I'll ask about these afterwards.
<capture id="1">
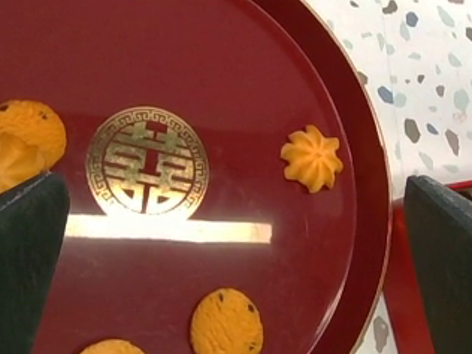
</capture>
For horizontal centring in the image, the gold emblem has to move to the right.
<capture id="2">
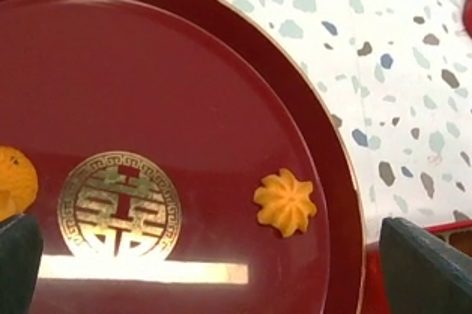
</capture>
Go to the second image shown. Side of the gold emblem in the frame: left.
